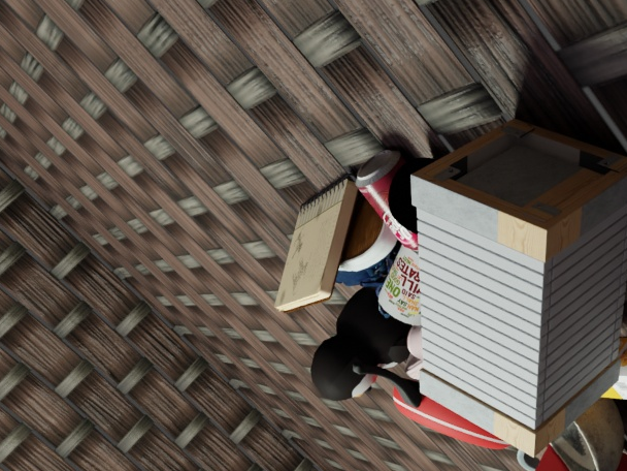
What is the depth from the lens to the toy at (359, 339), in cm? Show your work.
Edge pixels: (361, 288), (361, 395)
Actual size across the view: about 16.4 cm
Size in pixels = 395 - 288 = 107 px
Focal length: about 950 px
Distance = focal length * actual size / size in pixels = 950 * 16.4 / 107 = 145.6 cm
